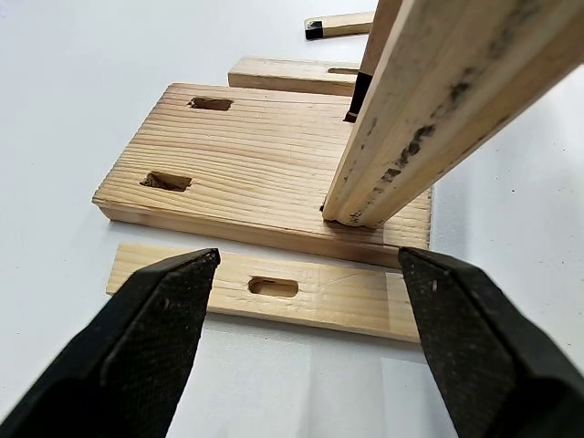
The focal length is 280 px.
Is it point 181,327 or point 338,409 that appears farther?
point 338,409

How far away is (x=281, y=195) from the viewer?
0.174 meters

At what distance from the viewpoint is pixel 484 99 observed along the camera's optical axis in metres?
0.068

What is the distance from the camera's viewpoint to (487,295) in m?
0.061

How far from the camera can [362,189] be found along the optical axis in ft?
0.404

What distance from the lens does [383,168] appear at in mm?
103

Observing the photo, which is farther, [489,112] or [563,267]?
[563,267]

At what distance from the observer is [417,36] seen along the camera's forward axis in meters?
0.063

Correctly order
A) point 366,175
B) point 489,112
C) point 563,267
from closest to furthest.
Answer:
point 489,112
point 366,175
point 563,267

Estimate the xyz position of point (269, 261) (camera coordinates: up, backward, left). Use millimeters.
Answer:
(-15, -162, 17)

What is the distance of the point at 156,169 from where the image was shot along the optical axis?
189 millimetres

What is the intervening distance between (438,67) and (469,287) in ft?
0.171

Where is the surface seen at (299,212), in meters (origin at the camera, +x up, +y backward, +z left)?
(0.015, -0.168, 0.000)

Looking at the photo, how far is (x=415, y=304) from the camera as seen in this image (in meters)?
0.087

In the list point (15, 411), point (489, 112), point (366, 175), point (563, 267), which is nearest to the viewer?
point (15, 411)

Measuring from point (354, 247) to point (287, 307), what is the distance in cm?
5.1

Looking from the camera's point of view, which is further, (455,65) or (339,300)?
(339,300)

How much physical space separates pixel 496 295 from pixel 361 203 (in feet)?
0.264

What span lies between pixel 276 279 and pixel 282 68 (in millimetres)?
199

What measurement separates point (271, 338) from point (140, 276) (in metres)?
0.106

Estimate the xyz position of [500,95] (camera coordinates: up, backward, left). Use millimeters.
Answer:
(34, -66, -48)

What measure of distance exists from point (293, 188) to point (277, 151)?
35 mm

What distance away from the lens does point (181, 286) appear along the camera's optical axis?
74 mm
